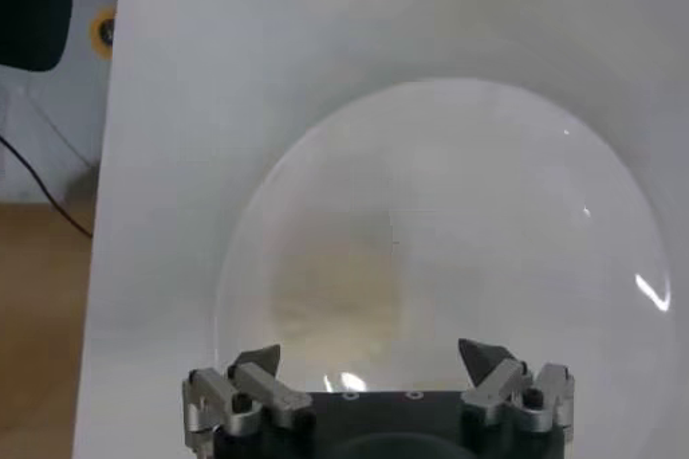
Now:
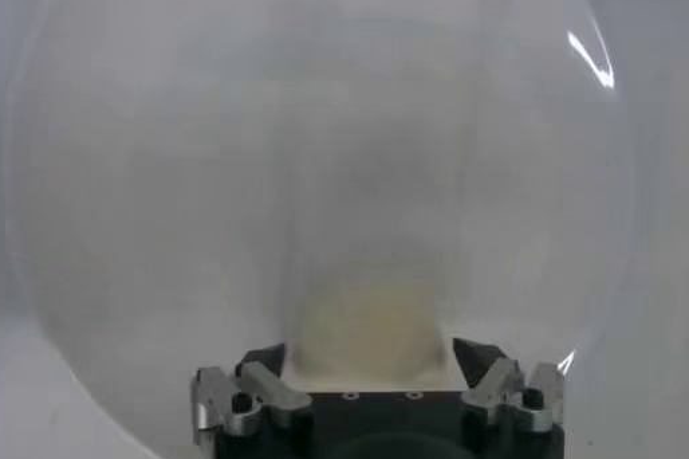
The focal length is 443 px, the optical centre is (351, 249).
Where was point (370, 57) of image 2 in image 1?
[466, 222]
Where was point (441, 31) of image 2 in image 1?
[521, 204]
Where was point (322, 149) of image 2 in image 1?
[424, 289]
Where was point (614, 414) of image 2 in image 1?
out of view
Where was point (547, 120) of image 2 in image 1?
[602, 273]
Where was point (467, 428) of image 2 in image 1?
on the gripper
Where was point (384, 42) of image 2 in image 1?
[477, 211]
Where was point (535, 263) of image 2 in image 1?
[586, 386]
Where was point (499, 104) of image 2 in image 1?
[563, 258]
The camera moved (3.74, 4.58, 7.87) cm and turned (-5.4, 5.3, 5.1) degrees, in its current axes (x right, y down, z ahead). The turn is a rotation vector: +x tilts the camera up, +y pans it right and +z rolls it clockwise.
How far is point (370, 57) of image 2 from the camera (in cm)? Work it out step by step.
Same point in image 1: (466, 222)
Lens distortion: small
Corrected for the turn = (466, 222) rotated by (5.4, -5.3, -5.1) degrees = (420, 172)
Disparity in y = 172 − 57 = 115 px
Pixels from centre = 172 − 249 = -77 px
Depth = (focal length × move down − pixels from centre × move ahead) ÷ disparity = (443 × 4.58 − (-77) × 7.87) ÷ 115 = (2028.94 − (-605.99)) ÷ 115 = 2634.93 ÷ 115 = 22.9 cm
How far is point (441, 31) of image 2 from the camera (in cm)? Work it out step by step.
Same point in image 1: (521, 204)
Lens distortion: small
Corrected for the turn = (521, 204) rotated by (5.4, -5.3, -5.1) degrees = (471, 150)
Disparity in y = 150 − 31 = 119 px
Pixels from centre = 150 − 249 = -99 px
Depth = (focal length × move down − pixels from centre × move ahead) ÷ disparity = (443 × 4.58 − (-99) × 7.87) ÷ 119 = (2028.94 − (-779.13)) ÷ 119 = 2808.07 ÷ 119 = 23.6 cm
